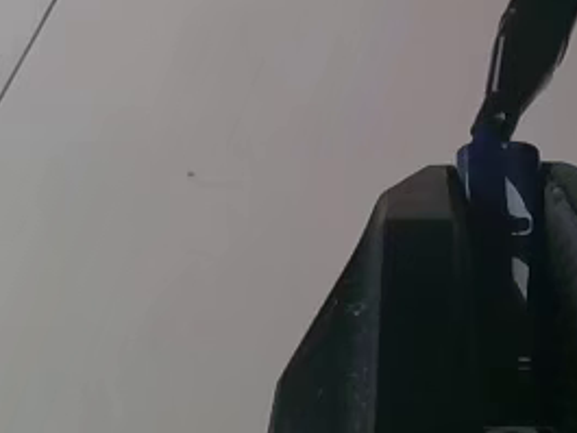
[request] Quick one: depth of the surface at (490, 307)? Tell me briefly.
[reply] About 8.5 cm.
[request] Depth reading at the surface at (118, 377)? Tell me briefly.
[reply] Estimated at 18.5 cm.
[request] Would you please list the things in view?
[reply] A dark gripper, a glossy dark and blue object, a pale surface, a tiny dark speck and a thin dark line in the corner.
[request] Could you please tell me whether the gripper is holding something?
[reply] Yes, it is.
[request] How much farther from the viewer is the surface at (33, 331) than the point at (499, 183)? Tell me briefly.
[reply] Just about 10.8 cm.
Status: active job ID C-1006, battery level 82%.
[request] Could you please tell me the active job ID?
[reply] The active job ID is C-1006.
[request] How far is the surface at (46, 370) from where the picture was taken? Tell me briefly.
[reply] About 19.2 cm from the camera.
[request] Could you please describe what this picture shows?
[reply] A dark gripper on the right holds a dark, glossy object with a blue part above a plain pale grey surface that has a tiny dark speck on it.
